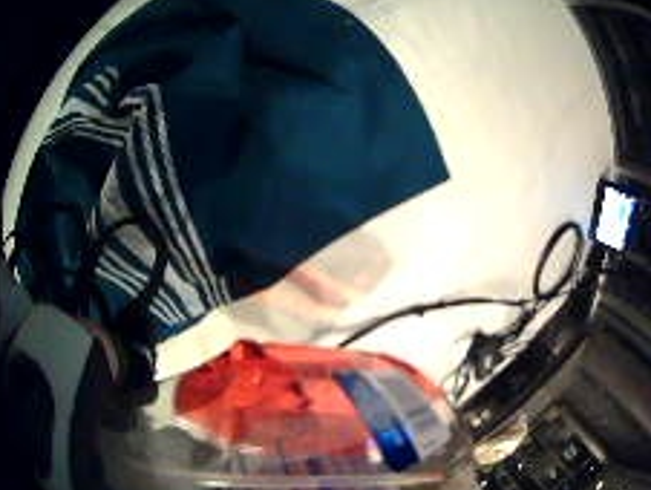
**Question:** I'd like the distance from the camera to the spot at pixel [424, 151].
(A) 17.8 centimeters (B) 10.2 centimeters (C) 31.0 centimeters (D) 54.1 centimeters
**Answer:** (A) 17.8 centimeters

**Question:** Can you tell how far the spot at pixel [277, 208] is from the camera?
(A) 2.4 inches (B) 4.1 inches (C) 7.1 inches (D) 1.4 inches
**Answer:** (C) 7.1 inches

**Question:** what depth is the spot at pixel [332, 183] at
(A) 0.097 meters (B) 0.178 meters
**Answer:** (B) 0.178 meters

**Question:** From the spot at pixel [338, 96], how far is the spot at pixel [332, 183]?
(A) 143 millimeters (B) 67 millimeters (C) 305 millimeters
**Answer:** (B) 67 millimeters

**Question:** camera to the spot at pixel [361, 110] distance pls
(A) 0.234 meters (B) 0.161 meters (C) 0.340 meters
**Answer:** (B) 0.161 meters

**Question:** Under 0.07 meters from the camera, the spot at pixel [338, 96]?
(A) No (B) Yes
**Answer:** (A) No

